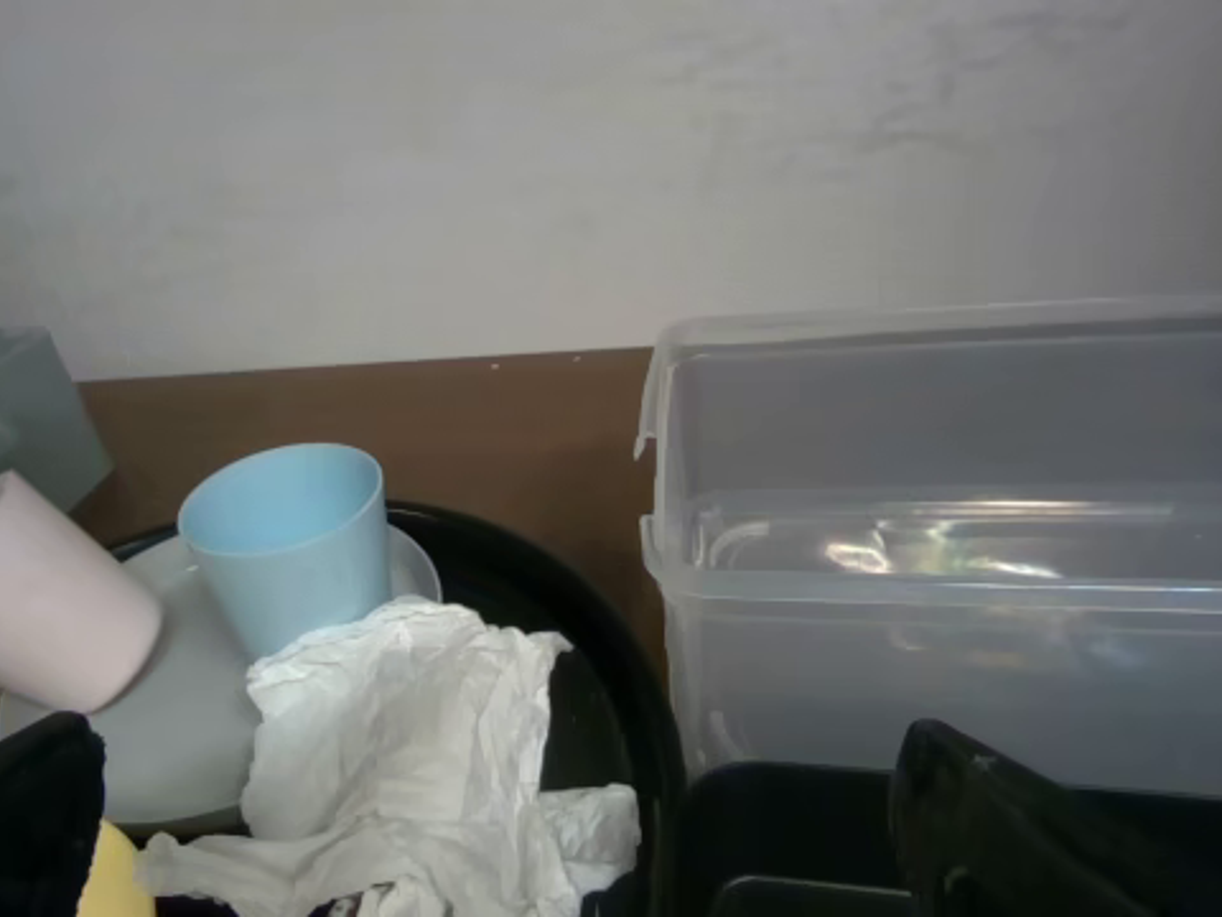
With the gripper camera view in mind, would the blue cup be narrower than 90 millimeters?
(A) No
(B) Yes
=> B
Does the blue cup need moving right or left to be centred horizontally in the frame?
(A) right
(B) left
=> A
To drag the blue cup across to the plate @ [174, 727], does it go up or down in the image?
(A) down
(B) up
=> A
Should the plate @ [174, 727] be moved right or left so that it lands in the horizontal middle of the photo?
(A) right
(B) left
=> A
